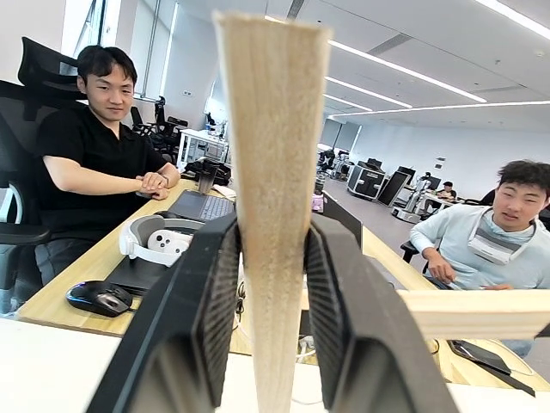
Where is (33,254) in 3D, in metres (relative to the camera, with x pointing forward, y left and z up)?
(0.882, 0.814, -0.139)

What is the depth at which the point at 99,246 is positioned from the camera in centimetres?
64.9

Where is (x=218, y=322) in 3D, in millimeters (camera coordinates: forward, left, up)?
(64, 13, -27)

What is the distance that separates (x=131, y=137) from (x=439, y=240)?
158.7cm

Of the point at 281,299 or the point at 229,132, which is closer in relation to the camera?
the point at 229,132

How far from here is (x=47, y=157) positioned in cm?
85.3

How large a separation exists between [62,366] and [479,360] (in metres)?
0.863

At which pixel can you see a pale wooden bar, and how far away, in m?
[271, 111], 0.068 m

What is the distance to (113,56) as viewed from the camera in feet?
2.968

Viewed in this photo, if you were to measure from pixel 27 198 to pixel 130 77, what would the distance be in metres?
0.550

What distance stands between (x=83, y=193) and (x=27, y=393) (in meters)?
0.731

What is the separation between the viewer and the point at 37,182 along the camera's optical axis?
888 mm

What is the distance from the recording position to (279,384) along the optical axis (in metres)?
0.126

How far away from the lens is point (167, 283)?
0.207ft

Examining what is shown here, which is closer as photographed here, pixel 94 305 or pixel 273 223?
pixel 273 223

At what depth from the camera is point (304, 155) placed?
0.072m

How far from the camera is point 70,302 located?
0.469 meters

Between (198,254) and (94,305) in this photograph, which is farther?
(94,305)
